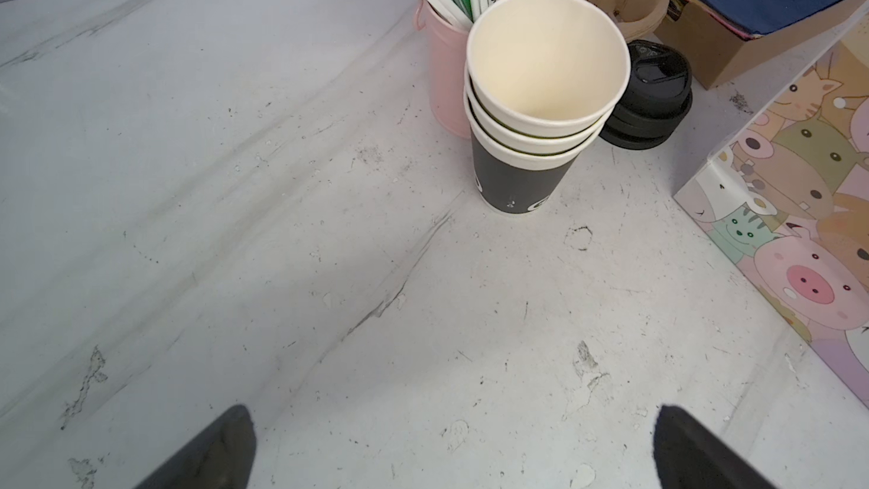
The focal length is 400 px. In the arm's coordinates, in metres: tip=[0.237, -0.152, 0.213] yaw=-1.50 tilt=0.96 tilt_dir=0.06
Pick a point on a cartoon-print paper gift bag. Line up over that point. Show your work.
Cartoon-print paper gift bag: pixel (865, 202)
Spot straight below the gripper: (457, 431)
Offset right in the image ≈ 0.217 m
Offset up in the image ≈ 0.099 m
Image right, in the arm's axes = (cos(yaw), sin(yaw)) = (cos(-1.50), sin(-1.50)) = (0.071, -0.997)
Image up, in the arm's axes = (-sin(yaw), cos(yaw)) = (0.997, 0.071)
Move = offset right · image right + offset up · image up = 0.217 · (0.071, -0.997) + 0.099 · (0.997, 0.071) = (0.114, -0.209) m
New position = tip + move = (0.237, -0.152) + (0.114, -0.209) = (0.351, -0.361) m
Length of the move = √(0.114² + (-0.209)²) = 0.238 m
Lined up before the move (within 0.02 m)? 0.238 ≥ 0.02, so no
